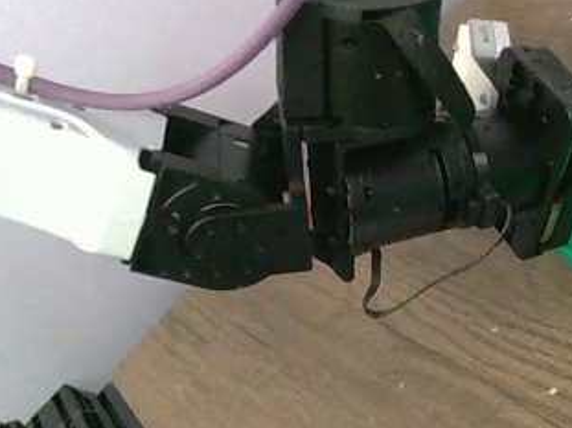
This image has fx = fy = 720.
Say the depth of the spot at column 493, row 37. (in meters) Answer in JSON. Answer: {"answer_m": 0.410}
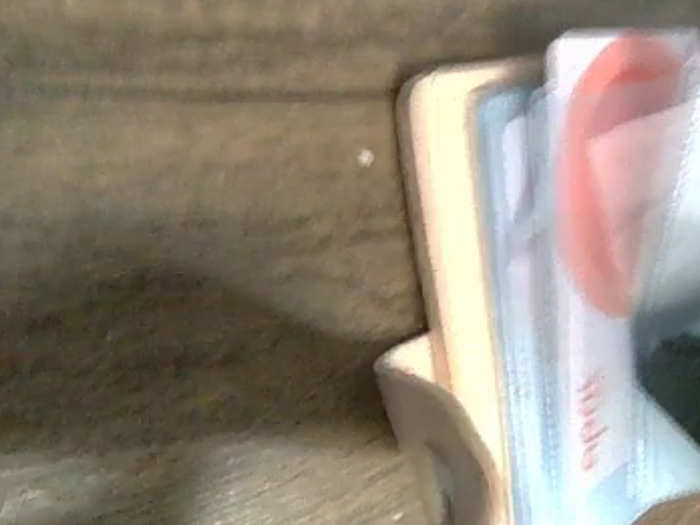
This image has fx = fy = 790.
Say the depth of the spot at column 495, row 45. (in meters) Answer in JSON. Answer: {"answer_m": 0.137}
